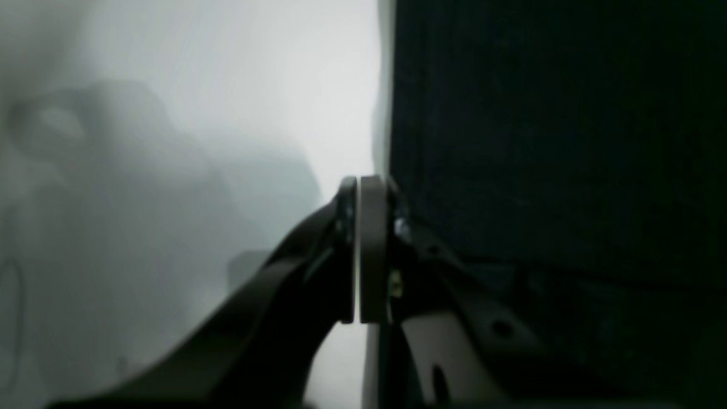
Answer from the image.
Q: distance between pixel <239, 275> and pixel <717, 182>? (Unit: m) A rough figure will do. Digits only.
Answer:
0.22
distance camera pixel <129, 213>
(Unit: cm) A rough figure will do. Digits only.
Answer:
19
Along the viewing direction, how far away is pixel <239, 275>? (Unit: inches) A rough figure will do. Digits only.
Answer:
7
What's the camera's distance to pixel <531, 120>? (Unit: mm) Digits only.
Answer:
152
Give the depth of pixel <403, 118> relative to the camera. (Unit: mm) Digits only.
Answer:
160
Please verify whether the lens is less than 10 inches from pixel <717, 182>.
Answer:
yes
